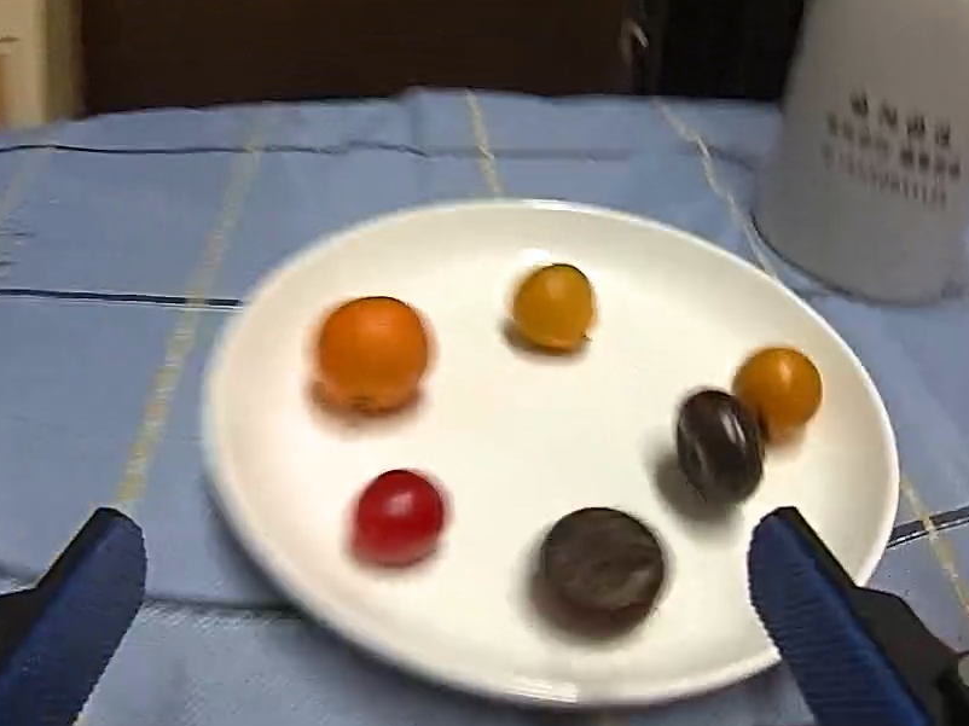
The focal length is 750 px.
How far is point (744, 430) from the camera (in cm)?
23.3
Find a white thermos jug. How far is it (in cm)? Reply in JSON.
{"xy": [909, 47], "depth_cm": 31.0}
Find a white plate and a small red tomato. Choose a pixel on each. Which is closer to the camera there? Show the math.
White plate: at (526, 440), depth ≈ 27.9 cm
Small red tomato: at (398, 510), depth ≈ 21.6 cm
Comparison: 21.6 < 27.9
Closer: small red tomato
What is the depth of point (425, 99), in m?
0.558
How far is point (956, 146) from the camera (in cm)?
32.2
